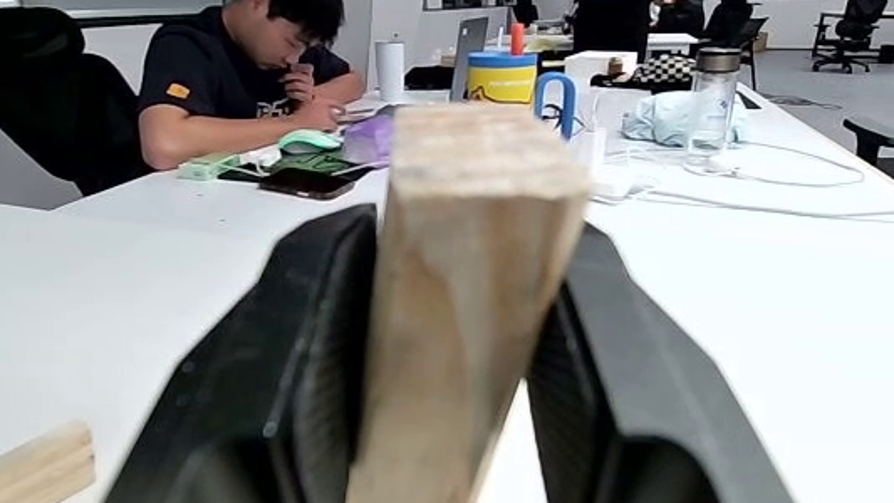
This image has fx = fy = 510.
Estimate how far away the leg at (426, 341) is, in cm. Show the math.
Physical size ~ 2.3 cm
Edges: (369, 333), (532, 358)
Size in the image = sqrt((532 - 369)**2 + (358 - 333)**2) = 165 px
Depth = focal length * physical size / size in the image = 510 * 2.3 / 165 = 7.1 cm
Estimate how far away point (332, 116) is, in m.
1.127
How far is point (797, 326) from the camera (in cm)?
41.3
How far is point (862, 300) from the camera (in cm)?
44.7
